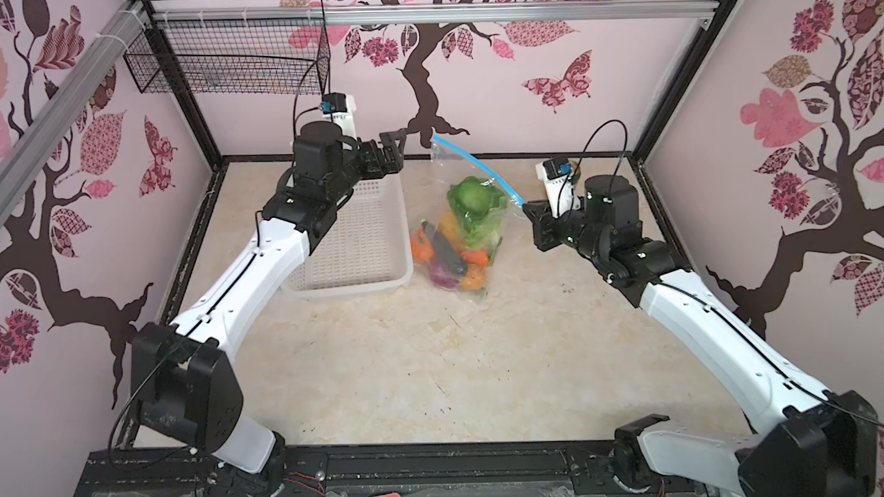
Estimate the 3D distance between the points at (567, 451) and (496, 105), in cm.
79.2
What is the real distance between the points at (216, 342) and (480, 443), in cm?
55.9
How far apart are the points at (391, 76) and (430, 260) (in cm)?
46.3
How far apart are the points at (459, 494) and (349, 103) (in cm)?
66.8
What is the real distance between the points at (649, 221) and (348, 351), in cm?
78.1
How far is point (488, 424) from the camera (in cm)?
81.4
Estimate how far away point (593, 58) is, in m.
1.07
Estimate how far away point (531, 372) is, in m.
0.88
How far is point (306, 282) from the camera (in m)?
0.98
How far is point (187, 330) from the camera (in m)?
0.45
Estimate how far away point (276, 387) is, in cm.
86.9
